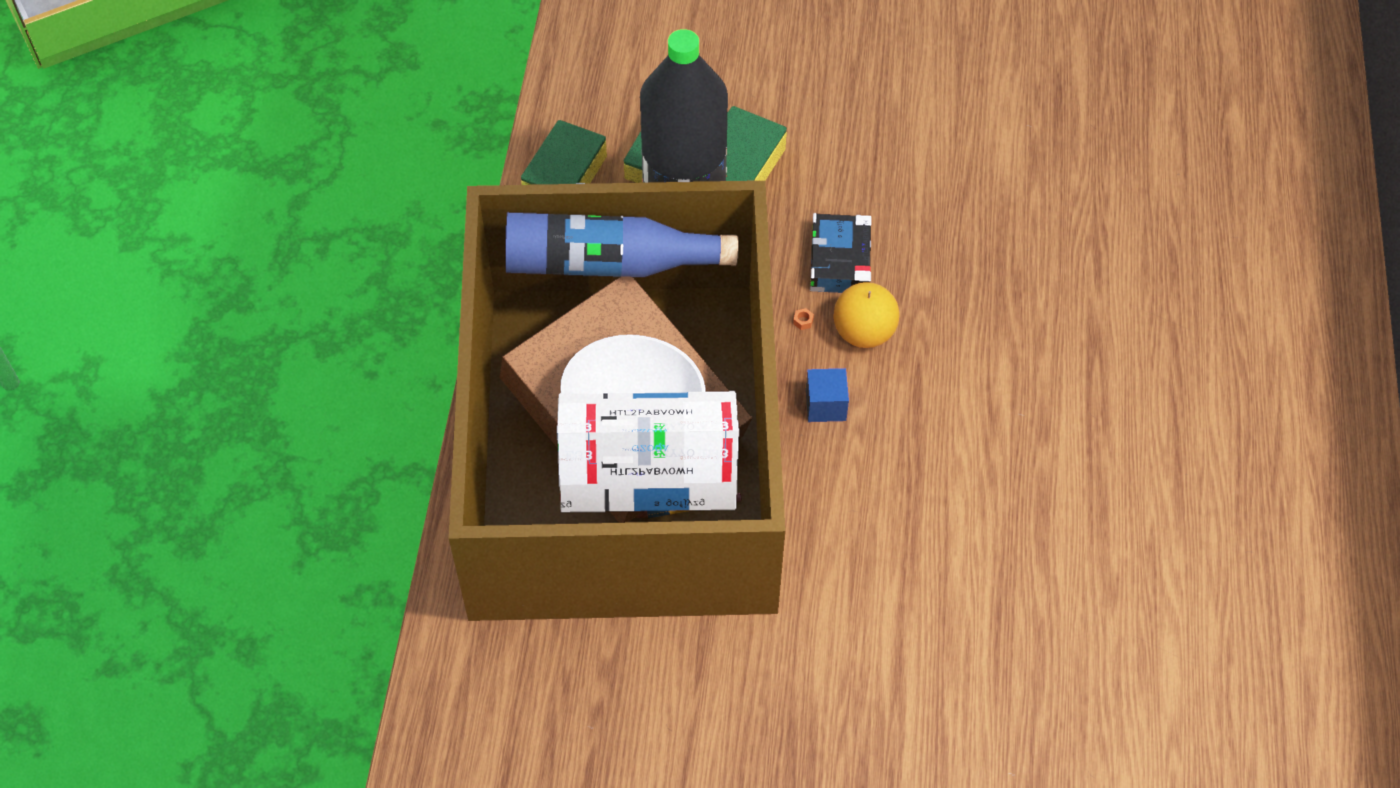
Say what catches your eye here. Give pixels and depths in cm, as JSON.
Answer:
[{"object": "bottle", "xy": [607, 246], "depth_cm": 182.7}, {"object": "box", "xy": [840, 252], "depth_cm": 199.0}]

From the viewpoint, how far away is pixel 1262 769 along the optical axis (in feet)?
5.595

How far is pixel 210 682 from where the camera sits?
2.688 m

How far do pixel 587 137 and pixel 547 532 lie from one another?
0.587 meters

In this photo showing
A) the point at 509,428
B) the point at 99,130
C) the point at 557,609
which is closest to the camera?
the point at 557,609

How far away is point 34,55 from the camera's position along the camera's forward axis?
3298mm

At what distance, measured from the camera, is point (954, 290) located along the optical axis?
6.548ft

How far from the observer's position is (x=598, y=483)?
5.496 ft

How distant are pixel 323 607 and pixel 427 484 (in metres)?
0.252

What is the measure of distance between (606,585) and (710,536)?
134 mm

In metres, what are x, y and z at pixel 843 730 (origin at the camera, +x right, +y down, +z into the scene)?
(0.134, 0.315, 1.725)

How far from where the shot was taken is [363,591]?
2.768 meters

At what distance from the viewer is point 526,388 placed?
1817 mm

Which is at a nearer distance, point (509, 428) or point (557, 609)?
point (557, 609)

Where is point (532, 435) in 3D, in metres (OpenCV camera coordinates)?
(-0.172, 0.043, 1.893)

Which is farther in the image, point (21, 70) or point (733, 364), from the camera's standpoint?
point (21, 70)

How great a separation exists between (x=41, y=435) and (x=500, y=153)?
90.0 centimetres

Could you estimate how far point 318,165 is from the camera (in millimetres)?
3207
